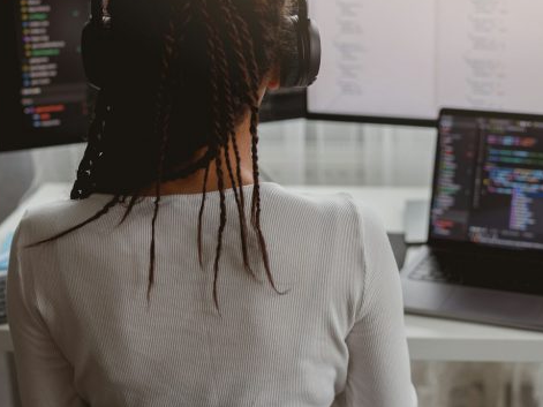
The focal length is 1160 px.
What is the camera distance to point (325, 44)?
180 cm

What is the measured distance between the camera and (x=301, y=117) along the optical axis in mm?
1854

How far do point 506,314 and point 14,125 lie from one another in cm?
77

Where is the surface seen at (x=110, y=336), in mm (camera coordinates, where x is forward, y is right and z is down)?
(1074, -147, 121)

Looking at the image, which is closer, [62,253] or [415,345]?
[62,253]

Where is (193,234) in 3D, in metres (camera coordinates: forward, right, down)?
(1.05, -0.07, 0.03)

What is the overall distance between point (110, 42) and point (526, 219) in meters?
0.78

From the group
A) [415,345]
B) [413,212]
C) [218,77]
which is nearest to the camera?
[218,77]

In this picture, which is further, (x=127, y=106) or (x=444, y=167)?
(x=444, y=167)

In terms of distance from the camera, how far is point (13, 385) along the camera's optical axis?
7.17 ft

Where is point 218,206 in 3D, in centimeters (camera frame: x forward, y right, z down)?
(107, -5, 0)

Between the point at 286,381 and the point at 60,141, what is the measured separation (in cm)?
82

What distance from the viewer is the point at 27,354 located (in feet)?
3.80

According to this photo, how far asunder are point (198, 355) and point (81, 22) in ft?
2.64

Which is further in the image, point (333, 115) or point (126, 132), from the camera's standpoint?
point (333, 115)

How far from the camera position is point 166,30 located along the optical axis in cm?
103

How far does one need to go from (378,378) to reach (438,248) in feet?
1.79

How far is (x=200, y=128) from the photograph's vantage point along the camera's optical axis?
1061mm

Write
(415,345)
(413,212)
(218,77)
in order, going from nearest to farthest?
(218,77) → (415,345) → (413,212)

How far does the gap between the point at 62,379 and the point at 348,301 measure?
1.02 ft

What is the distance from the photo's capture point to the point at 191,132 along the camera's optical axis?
1.06 m

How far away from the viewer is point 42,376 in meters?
1.17

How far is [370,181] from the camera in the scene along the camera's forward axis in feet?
6.74
